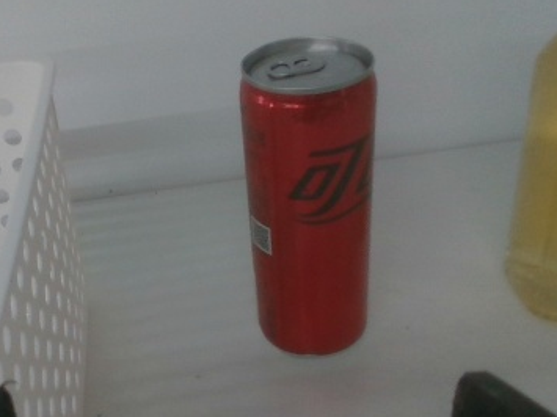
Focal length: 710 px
**Please work out how wide the can seen at (309, 85) is. (Unit: inches)**
2.0 inches

**Compute the real length of the can seen at (309, 85). (Unit: inches)**
5.8 inches

**Depth estimate for the can seen at (309, 85), please. (Unit: inches)**
10.5 inches

